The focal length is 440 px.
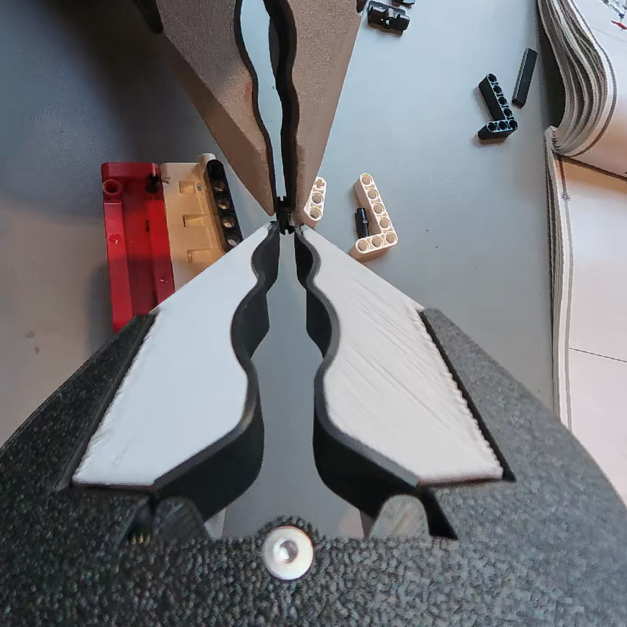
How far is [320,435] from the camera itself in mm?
77

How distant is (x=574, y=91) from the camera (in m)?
0.251

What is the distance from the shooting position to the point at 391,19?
24.4cm

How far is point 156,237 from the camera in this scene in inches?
6.90

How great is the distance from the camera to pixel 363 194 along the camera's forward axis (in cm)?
21.3

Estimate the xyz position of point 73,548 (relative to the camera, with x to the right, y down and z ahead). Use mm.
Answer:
(-31, 29, 57)

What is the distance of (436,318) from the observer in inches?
3.83

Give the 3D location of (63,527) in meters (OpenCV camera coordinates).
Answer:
(-0.033, 0.028, 0.059)

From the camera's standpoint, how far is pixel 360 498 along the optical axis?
0.251ft

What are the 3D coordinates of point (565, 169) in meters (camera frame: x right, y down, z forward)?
(0.148, -0.087, 0.259)

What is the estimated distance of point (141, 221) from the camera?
178 mm

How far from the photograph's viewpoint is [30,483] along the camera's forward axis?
6.3 centimetres
